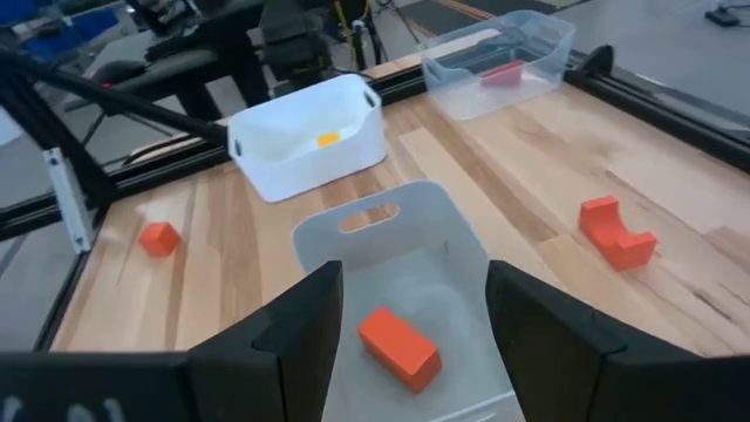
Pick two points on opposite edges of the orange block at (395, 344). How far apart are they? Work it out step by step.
Physical size ≈ 6.6 cm
Endpoints: (365, 318), (433, 376)
Size in pixels = √((433 − 365)² + (376 − 318)²) = 89 px
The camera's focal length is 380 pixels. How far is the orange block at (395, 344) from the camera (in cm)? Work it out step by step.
Depth = focal length × physical size ÷ size in pixels = 380 × 6.6 ÷ 89 = 28.2 cm
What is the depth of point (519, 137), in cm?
48.9
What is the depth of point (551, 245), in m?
0.355
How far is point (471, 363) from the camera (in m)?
0.287
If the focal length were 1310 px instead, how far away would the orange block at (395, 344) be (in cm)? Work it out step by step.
Depth = focal length × physical size ÷ size in pixels = 1310 × 6.6 ÷ 89 = 97.1 cm
